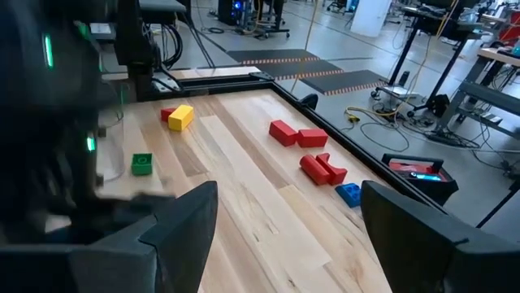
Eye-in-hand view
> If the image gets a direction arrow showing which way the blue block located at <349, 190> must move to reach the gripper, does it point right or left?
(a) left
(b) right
a
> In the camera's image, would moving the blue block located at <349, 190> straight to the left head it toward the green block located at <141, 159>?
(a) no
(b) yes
b
